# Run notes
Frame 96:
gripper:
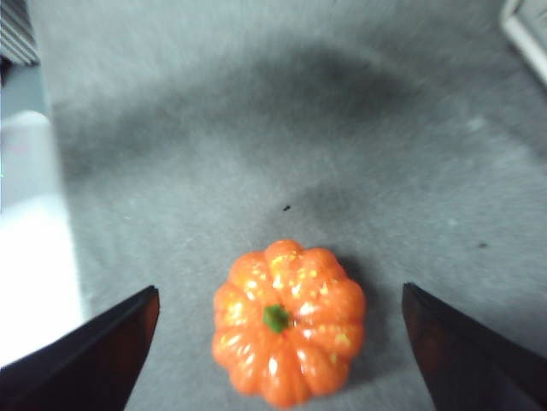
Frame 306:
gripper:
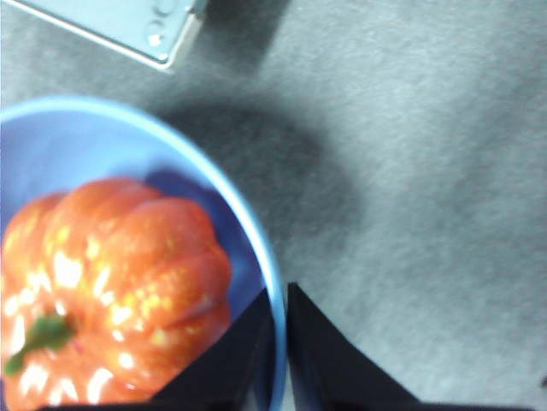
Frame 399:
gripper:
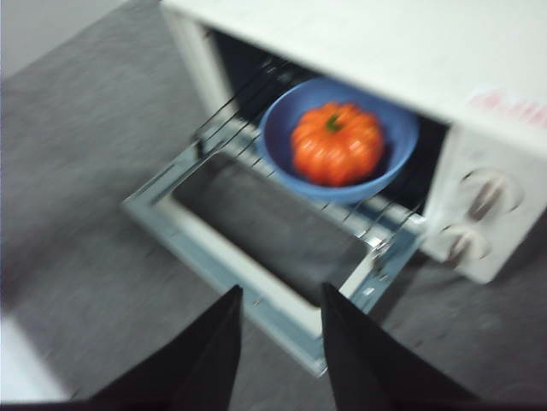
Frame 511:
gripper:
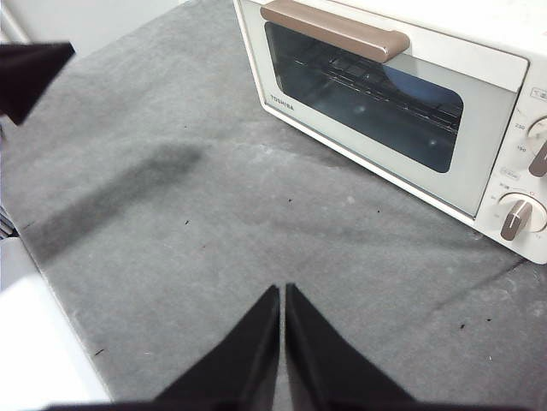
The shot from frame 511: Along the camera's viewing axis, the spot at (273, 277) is 15 inches out.
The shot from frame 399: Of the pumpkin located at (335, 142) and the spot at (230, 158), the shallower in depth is the pumpkin located at (335, 142).
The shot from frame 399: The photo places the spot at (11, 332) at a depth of 16 inches.
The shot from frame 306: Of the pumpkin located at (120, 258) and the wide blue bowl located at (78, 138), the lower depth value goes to the pumpkin.
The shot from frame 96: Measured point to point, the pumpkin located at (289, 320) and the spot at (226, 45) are 9 inches apart.
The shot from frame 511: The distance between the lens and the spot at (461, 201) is 14 inches.
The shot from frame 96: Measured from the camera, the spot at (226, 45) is 12 inches away.
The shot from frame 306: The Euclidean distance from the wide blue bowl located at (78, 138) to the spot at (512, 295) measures 6 inches.
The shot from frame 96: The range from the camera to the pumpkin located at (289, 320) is 7 inches.
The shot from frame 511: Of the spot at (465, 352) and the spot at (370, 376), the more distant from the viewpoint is the spot at (465, 352).
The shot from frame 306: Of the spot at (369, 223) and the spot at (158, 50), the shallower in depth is the spot at (158, 50).
